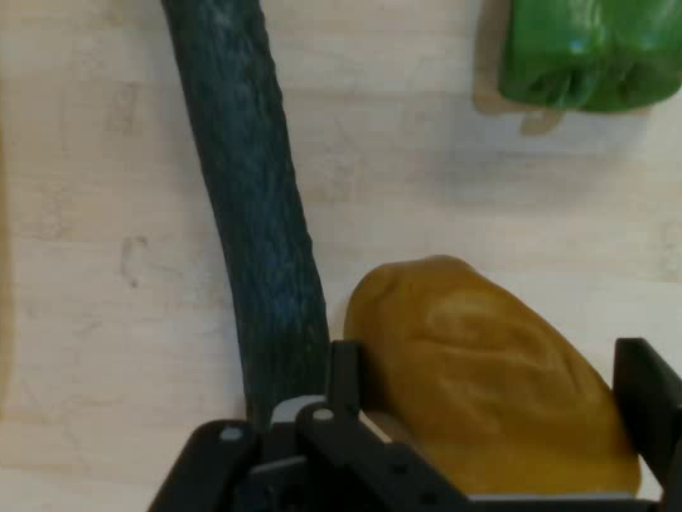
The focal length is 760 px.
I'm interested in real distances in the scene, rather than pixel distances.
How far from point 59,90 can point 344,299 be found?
15.7cm

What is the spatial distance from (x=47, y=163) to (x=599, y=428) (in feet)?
0.876

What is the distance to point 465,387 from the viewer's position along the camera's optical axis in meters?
0.163

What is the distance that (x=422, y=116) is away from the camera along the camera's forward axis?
316 millimetres

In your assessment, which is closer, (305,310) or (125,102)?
(305,310)

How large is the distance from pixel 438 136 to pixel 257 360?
11.7 cm

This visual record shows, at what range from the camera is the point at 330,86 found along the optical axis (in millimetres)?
323

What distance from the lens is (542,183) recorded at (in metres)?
0.307

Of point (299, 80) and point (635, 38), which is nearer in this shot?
point (635, 38)

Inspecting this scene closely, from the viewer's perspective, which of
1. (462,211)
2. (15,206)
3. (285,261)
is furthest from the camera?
(15,206)

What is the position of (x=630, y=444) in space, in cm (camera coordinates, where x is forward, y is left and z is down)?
(16.2, -6.1, 4.0)

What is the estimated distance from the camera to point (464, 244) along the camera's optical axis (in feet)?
1.018

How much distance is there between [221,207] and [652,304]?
0.562 feet

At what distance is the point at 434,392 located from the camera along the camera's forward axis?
163mm

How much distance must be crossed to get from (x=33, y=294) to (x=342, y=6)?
0.182 metres

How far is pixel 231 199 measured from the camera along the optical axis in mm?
290

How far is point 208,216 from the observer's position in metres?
0.325

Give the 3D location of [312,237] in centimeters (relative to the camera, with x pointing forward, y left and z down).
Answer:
(31.9, 1.2, -0.8)

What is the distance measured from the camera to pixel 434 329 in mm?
174

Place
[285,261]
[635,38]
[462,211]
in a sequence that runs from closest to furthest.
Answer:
[635,38]
[285,261]
[462,211]

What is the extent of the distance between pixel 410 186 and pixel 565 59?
8.7 cm

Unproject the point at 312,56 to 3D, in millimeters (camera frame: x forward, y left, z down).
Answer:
(325, 12, -86)

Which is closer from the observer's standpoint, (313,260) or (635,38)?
(635,38)
